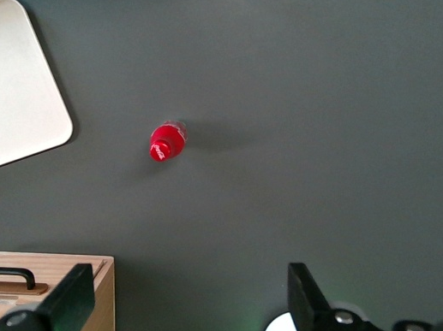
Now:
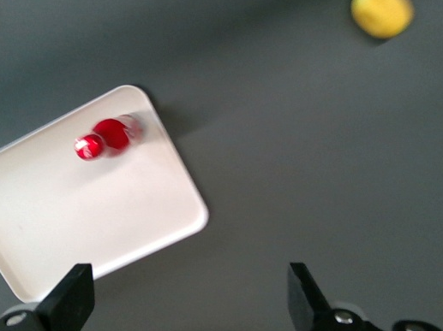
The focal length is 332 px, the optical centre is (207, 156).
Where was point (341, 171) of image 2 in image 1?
[203, 103]
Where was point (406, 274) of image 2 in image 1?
[255, 207]
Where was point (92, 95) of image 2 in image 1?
out of view
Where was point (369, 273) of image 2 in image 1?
[222, 201]
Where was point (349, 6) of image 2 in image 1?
out of view
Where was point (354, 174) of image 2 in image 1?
[215, 108]
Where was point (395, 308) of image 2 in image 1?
[243, 236]
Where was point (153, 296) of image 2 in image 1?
[24, 201]
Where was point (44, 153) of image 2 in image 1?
out of view
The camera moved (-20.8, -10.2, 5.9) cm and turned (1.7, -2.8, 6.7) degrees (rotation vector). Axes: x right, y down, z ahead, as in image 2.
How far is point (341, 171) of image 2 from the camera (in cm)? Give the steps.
Match in image 1: (203, 103)
Lens distortion: small
Without the rotation = (203, 103) rotated by (-1.7, 2.8, -6.7) degrees = (214, 113)
Parallax in x = 214 - 341 = -127 px
Pixels from centre = 214 - 207 = 7 px
Depth = (focal length × move right - pixels from centre × move ahead) / parallax = (332 × (-20.8) - 7 × 5.9) / (-127) = (-6905.6 - 41.3) / (-127) = -6946.9 / (-127) = 54.7 cm
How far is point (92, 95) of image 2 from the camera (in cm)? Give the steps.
Match in image 1: out of view, so can't triangulate
Depth ≈ 52.0 cm
